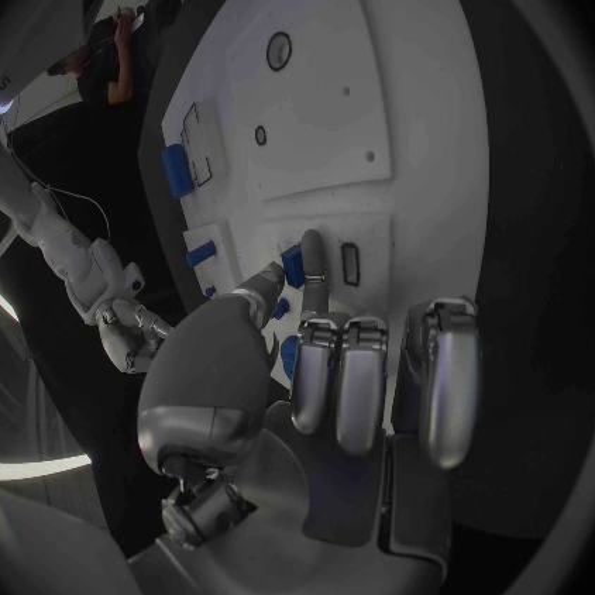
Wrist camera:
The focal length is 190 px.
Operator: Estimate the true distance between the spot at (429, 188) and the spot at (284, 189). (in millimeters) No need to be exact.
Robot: ~95 millimeters
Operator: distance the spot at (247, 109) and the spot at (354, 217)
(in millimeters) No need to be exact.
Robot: ~107 millimeters
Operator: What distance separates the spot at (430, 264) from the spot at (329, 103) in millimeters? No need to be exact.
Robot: ~91 millimeters
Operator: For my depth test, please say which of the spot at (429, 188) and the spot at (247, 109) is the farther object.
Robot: The spot at (247, 109)
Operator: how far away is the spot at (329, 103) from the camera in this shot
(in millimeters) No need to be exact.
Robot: ~84 millimeters
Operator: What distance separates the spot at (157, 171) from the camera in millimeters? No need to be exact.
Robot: ~337 millimeters
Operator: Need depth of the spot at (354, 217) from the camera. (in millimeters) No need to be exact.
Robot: ~107 millimeters
